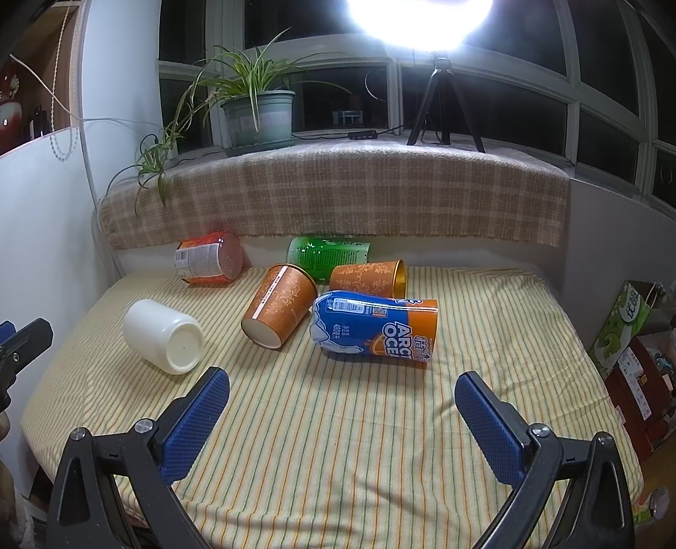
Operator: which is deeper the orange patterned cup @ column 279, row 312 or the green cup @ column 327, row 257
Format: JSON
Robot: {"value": "green cup"}
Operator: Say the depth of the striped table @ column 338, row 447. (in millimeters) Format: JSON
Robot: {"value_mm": 193}
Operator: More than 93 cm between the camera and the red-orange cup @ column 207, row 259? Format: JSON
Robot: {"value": false}
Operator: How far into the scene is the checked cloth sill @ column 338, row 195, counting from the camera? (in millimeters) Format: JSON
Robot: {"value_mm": 384}
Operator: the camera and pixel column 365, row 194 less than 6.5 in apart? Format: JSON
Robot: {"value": false}
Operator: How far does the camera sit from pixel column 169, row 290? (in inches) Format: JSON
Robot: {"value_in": 16.6}
